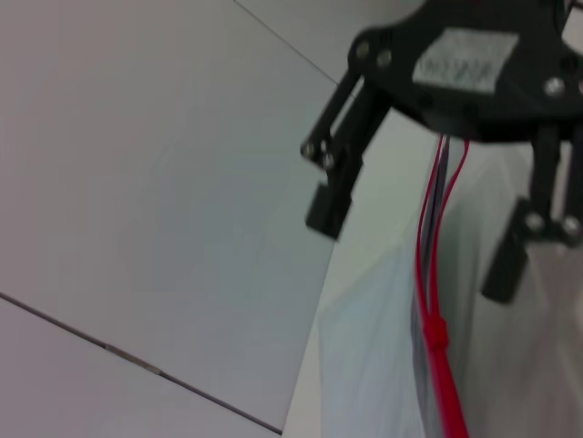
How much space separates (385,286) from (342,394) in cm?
9.8

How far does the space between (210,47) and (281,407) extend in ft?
1.282

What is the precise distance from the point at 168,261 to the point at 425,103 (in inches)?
14.24

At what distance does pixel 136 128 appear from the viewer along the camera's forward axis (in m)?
0.527

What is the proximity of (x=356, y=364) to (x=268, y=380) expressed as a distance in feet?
0.310

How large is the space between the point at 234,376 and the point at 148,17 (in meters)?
0.377

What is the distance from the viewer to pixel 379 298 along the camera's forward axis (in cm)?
47.6

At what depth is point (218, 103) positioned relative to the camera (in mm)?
601

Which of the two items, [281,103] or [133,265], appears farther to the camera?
[281,103]

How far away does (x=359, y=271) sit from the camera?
1.756 ft

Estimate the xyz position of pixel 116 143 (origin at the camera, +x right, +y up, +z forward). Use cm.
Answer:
(-15.4, 7.1, 50.8)

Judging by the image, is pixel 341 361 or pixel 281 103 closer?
pixel 341 361

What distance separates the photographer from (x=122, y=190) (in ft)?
1.623

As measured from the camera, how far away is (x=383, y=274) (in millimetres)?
491

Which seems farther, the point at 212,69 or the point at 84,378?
the point at 212,69

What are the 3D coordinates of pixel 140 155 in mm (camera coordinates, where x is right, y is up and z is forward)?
(-135, 61, 519)

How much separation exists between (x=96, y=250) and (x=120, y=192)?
0.060 metres

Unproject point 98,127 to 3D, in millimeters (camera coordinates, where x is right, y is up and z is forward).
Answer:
(-169, 85, 505)

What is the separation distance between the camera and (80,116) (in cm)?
49.8

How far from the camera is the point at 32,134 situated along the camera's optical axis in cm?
46.6

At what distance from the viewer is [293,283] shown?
0.566m
